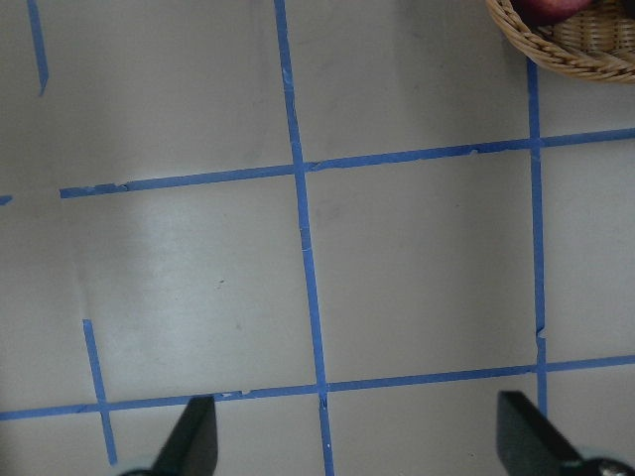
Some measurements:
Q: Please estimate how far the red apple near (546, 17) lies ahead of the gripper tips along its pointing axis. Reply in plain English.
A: The approach-axis offset between the TCP and the red apple near (546, 17) is 25.3 cm.
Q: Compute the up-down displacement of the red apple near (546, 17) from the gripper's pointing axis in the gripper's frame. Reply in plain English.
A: In the gripper frame, the vertical correction needed to align with the red apple near (546, 17) is 22.1 cm up.
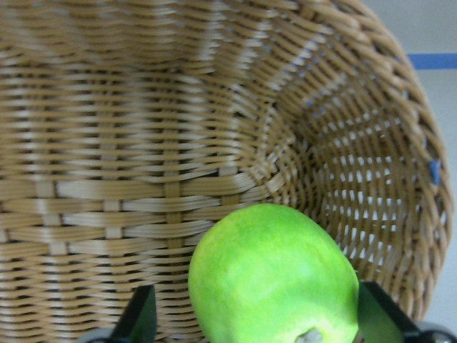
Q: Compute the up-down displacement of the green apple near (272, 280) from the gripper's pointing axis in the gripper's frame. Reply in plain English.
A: In the gripper frame, the vertical correction needed to align with the green apple near (272, 280) is 1.3 cm up.
